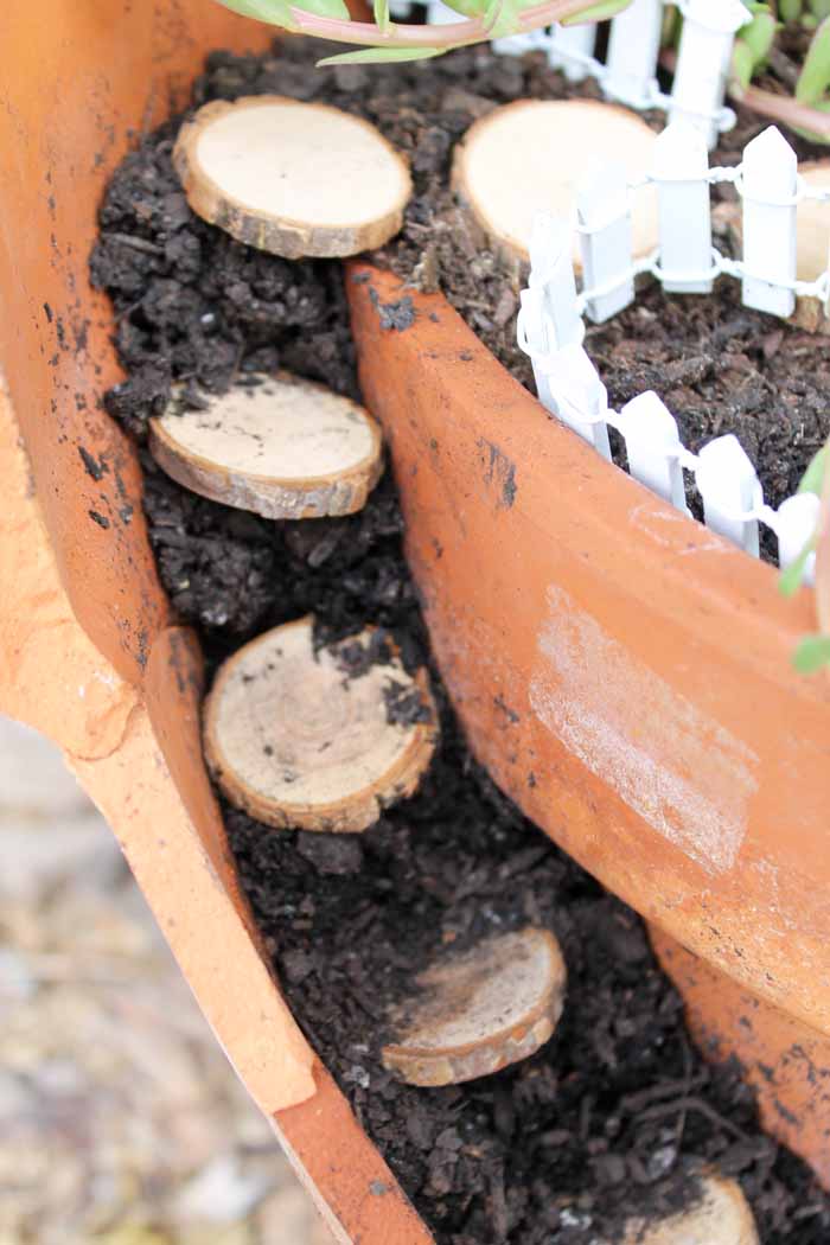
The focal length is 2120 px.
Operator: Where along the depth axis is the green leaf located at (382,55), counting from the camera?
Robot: 34.7 cm
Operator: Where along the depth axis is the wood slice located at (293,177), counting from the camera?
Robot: 36.5 cm
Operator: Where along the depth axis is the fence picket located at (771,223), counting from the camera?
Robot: 35.3 cm
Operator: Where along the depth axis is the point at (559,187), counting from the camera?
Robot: 37.2 cm
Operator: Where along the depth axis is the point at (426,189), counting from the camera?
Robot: 37.8 cm
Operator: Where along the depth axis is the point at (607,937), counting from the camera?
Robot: 37.0 cm
